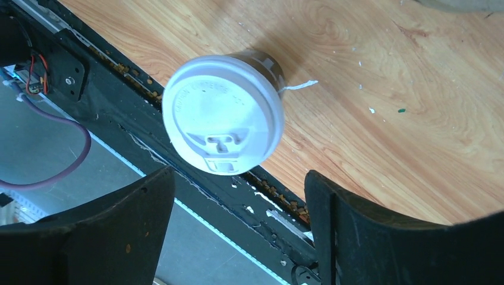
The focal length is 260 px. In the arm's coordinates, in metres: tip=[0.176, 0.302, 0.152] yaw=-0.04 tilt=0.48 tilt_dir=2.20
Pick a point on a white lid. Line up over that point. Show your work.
White lid: at (223, 110)
Where the gripper would land: (254, 146)
Offset right in the picture ≈ -0.022 m
Offset up in the picture ≈ 0.024 m
Picture right, in the arm's axes = (cos(yaw), sin(yaw)) = (cos(-0.04), sin(-0.04)) = (0.999, -0.040)
Picture up, in the arm's axes = (-sin(yaw), cos(yaw)) = (0.040, 0.999)
Move = offset right × picture right + offset up × picture up = -0.022 × (0.999, -0.040) + 0.024 × (0.040, 0.999) = (-0.021, 0.025) m
New position = tip + move = (0.176, 0.302) + (-0.021, 0.025) = (0.155, 0.327) m
Distance to move = √((-0.021)² + 0.025²) = 0.033 m
Lined up already (within 0.02 m)? 0.033 ≥ 0.02, so no
